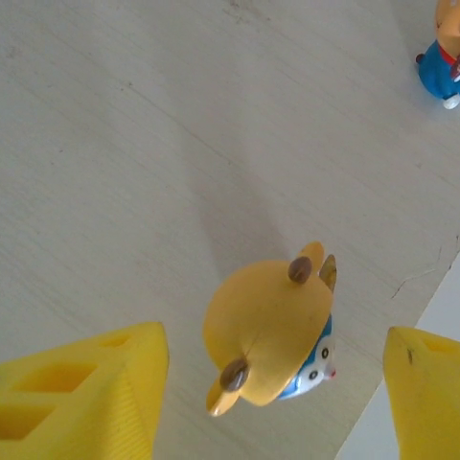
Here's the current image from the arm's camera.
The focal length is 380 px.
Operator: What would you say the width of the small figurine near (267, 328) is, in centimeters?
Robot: 2.6 cm.
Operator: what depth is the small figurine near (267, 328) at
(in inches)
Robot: 2.7 in.
